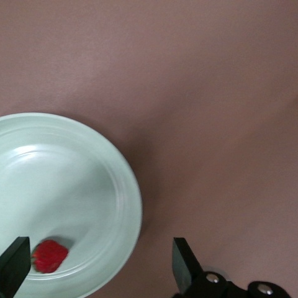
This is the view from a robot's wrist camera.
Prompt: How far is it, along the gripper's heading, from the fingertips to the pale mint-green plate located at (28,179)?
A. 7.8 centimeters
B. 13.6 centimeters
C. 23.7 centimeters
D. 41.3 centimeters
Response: A

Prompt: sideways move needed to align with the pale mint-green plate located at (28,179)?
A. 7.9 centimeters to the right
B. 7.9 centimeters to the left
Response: B

